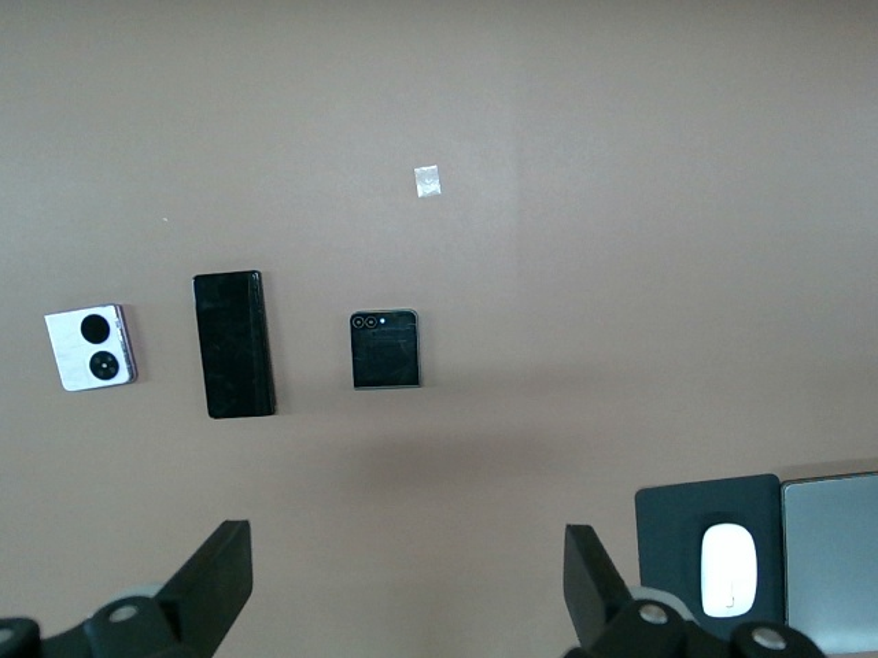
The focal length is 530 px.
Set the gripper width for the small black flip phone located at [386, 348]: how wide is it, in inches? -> 2.9 inches
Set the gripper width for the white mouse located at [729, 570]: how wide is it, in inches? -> 2.5 inches
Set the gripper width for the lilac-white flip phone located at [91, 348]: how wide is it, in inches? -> 3.3 inches
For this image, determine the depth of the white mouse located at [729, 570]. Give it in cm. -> 59.2 centimetres from the camera.
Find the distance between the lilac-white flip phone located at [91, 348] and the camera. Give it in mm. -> About 567 millimetres.
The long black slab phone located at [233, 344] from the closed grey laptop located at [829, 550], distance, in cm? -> approx 69.9 centimetres
